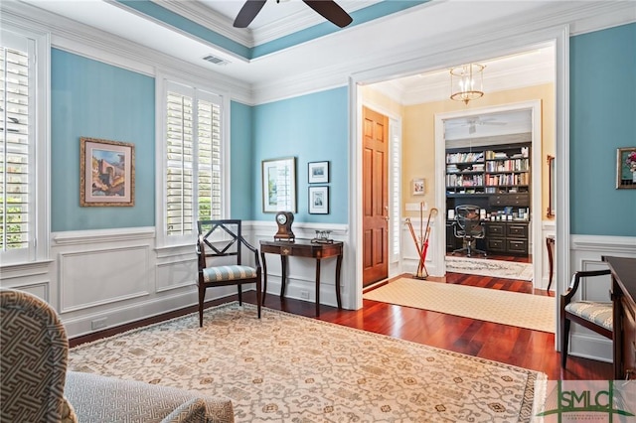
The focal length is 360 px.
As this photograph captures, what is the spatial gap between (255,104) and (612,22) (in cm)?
395

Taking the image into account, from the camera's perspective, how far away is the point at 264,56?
13.6 feet

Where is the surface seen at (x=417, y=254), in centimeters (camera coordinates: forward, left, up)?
(625, -171, -74)

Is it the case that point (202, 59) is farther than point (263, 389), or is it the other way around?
point (202, 59)

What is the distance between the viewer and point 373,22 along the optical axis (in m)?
3.35

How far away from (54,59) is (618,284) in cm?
446

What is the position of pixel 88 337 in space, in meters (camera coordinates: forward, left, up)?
(3.37, 2.12, -1.16)

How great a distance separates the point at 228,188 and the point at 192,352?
7.64 feet

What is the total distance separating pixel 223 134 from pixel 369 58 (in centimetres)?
207

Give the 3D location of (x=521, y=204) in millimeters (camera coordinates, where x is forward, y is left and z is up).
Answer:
(8664, -4836, 177)

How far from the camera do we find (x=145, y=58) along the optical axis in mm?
3883

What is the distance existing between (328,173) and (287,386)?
8.61ft

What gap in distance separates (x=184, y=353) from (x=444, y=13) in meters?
3.64

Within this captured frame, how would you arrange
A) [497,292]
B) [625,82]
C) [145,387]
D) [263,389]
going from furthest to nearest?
[497,292] → [625,82] → [263,389] → [145,387]

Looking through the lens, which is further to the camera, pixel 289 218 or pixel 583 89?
pixel 289 218

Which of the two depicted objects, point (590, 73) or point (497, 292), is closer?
point (590, 73)

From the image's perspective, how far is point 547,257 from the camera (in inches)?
205

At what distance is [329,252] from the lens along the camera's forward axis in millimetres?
4145

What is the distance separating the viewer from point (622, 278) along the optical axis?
72.0 inches

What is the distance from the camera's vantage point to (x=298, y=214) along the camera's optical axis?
477 cm

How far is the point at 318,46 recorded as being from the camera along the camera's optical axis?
3.83 meters

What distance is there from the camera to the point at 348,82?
4.29 m

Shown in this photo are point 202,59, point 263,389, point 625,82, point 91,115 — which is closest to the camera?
point 263,389
